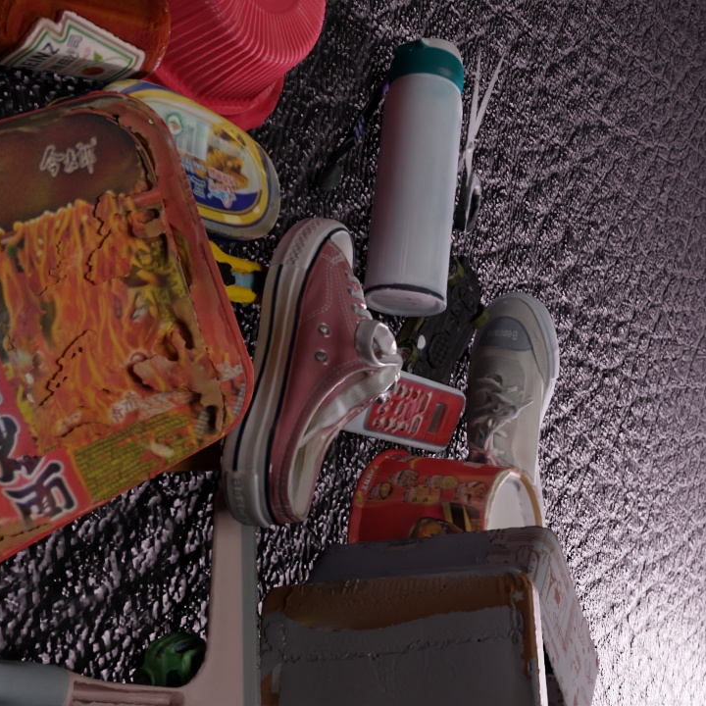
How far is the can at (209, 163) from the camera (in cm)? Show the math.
Edge pixels: (137, 79), (253, 240)
True span across the line of sight ~ 11.2 cm
Apparent span = sqrt((253 - 137)**2 + (240 - 79)**2) = 198 px
Focal length ~ 900 px
Depth = focal length * true span / apparent span = 900 * 11.2 / 198 = 50.9 cm
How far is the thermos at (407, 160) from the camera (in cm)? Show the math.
Edge pixels: (428, 38), (404, 316)
True span across the line of sight ~ 22.4 cm
Apparent span = sqrt((428 - 404)**2 + (316 - 38)**2) = 279 px
Depth = focal length * true span / apparent span = 900 * 22.4 / 279 = 72.3 cm
